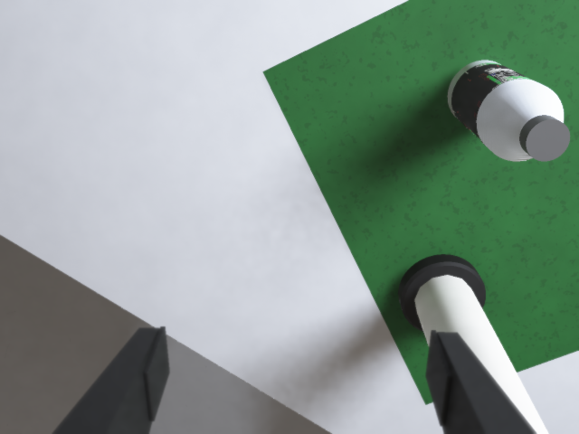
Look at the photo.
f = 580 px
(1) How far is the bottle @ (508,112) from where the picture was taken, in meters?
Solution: Roughly 0.426 m.
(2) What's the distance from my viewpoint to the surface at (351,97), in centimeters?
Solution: 54.9 cm or so.
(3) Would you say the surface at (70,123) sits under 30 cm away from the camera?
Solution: No
